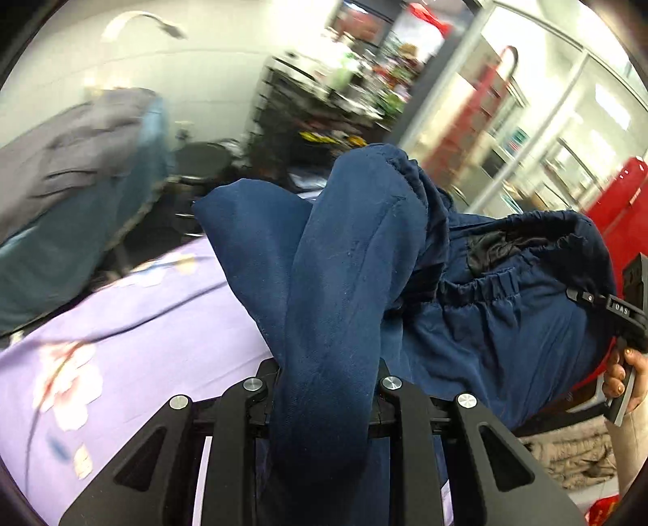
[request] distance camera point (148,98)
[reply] around 60.2 centimeters
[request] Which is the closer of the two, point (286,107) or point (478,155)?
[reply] point (286,107)
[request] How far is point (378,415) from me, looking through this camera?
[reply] around 6.8 centimeters
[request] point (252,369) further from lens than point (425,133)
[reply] no
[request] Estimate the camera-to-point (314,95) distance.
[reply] around 70.7 centimeters
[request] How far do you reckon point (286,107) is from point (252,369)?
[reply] around 96.1 centimeters
